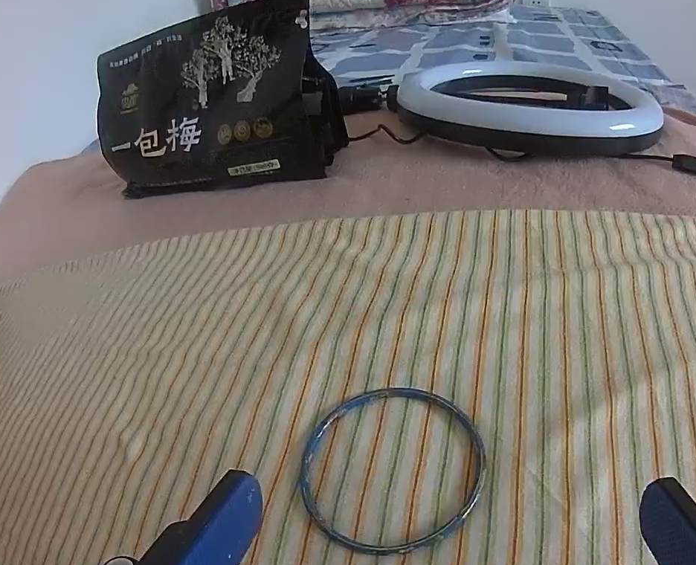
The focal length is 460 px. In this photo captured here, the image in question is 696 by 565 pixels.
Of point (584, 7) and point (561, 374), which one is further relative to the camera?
point (584, 7)

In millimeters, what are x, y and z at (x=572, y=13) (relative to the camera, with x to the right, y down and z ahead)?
(580, -798, 1032)

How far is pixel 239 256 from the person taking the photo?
0.953 ft

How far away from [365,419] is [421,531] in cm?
5.4

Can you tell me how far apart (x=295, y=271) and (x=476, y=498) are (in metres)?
0.163

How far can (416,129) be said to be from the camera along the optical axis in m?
0.378

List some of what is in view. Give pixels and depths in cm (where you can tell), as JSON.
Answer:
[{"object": "striped blanket", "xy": [592, 346], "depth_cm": 17.9}, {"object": "bangle", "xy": [395, 470]}]

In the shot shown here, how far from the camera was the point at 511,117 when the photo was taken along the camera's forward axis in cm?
30.8

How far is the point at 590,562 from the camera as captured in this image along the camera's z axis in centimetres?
11.5

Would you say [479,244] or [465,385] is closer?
[465,385]

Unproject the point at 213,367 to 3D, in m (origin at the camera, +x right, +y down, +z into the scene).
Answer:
(-0.069, 0.040, 0.221)

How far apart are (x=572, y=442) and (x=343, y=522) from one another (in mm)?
91

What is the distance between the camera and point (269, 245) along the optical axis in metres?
0.290

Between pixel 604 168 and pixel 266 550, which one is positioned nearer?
pixel 266 550

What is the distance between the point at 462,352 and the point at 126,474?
167mm

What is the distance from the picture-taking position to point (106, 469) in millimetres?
189

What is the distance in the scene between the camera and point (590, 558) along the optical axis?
11.6 centimetres

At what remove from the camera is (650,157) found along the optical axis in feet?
0.985
